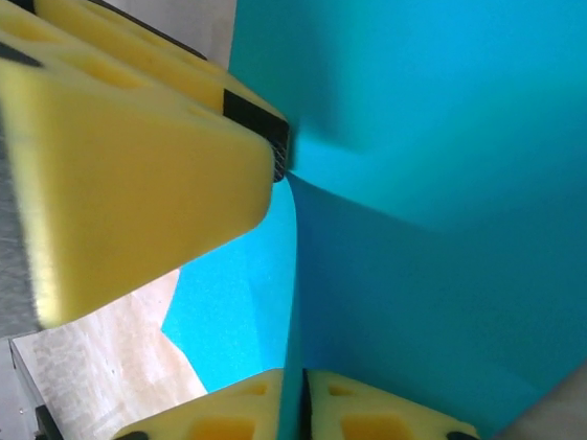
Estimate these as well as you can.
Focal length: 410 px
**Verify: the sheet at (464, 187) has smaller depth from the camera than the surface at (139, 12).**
Yes.

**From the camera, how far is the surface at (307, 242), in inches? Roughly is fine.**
Around 4 in.

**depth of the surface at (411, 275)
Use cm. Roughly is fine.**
Around 8 cm.

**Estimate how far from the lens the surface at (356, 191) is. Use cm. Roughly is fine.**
Around 8 cm.

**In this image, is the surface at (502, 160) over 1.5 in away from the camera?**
Yes.

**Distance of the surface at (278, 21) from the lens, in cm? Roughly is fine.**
Around 9 cm.

